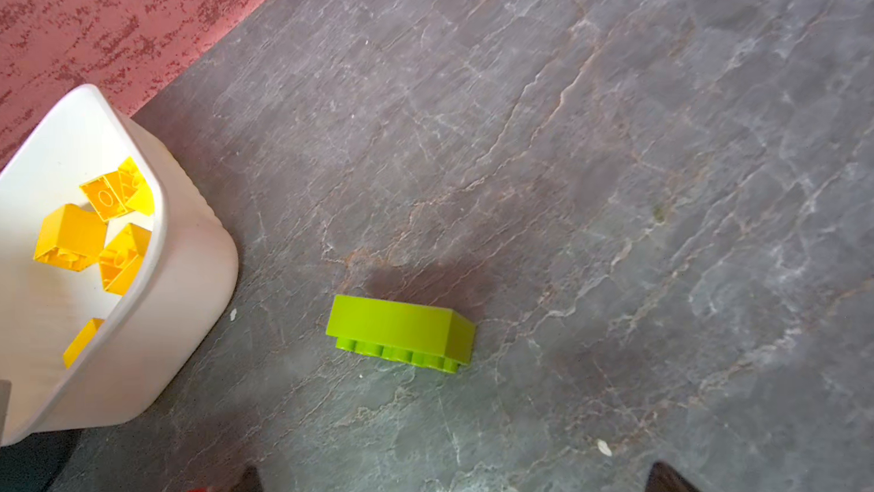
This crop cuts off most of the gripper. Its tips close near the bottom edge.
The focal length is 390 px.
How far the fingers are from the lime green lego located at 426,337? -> Around 0.075 m
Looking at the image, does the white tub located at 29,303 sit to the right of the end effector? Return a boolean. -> False
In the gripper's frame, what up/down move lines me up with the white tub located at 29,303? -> Down by 0.070 m
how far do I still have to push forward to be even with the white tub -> Around 0.197 m
